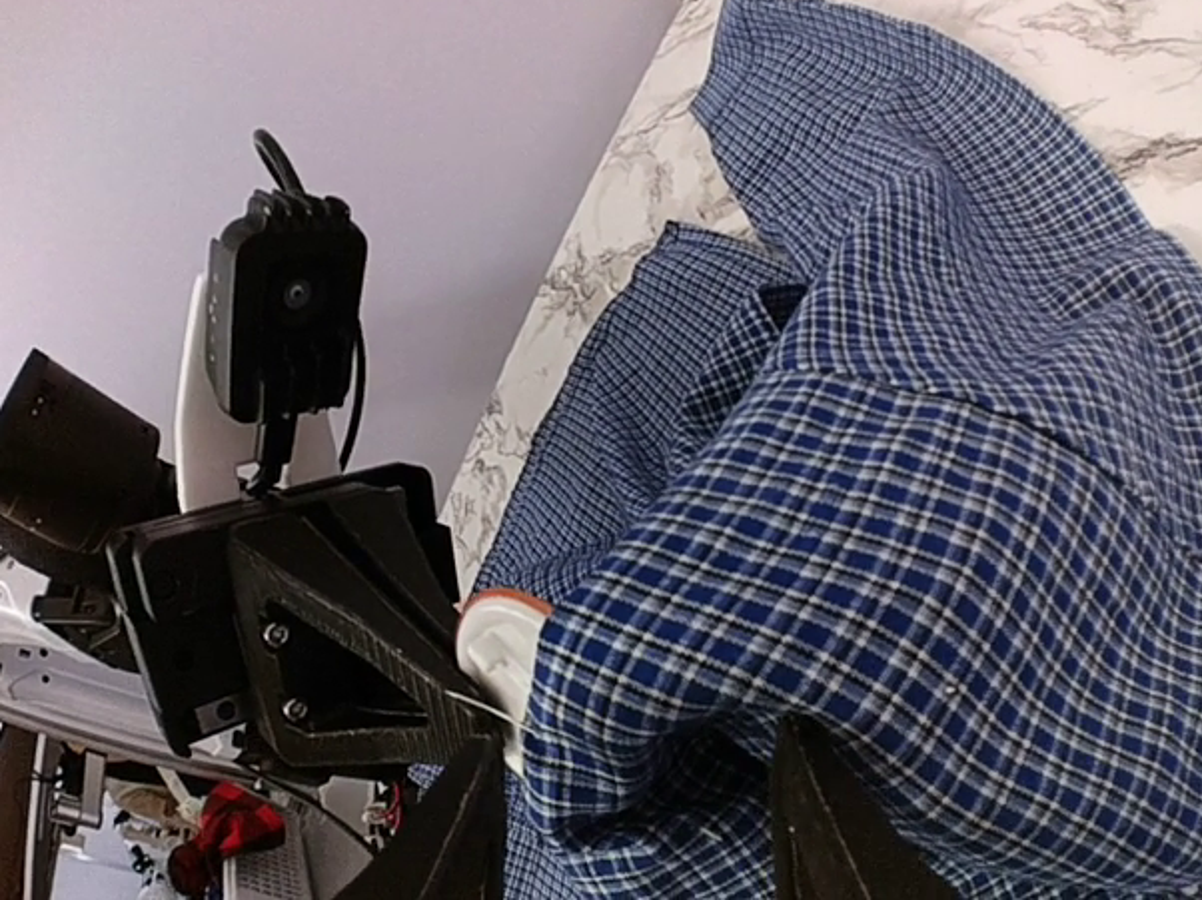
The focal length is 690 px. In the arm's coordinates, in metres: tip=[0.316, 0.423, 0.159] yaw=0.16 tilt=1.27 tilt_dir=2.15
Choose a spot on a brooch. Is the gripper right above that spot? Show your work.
Brooch: pixel (494, 645)
Spot straight below the gripper: (630, 763)
Error right in the picture: about -0.026 m
Error up in the picture: about 0.022 m
Picture right, in the arm's axes = (cos(yaw), sin(yaw)) = (cos(0.16), sin(0.16)) = (0.987, 0.159)
Picture up, in the arm's axes = (-sin(yaw), cos(yaw)) = (-0.159, 0.987)
Move = error right * picture right + error up * picture up = -0.026 * (0.987, 0.159) + 0.022 * (-0.159, 0.987) = (-0.029, 0.018) m
Target = tip + move = (0.316, 0.423) + (-0.029, 0.018) = (0.287, 0.441) m
Length of the move = sqrt((-0.029)^2 + 0.018^2) = 0.034 m
Lined up (within 0.02 m)? 0.034 >= 0.02, so no
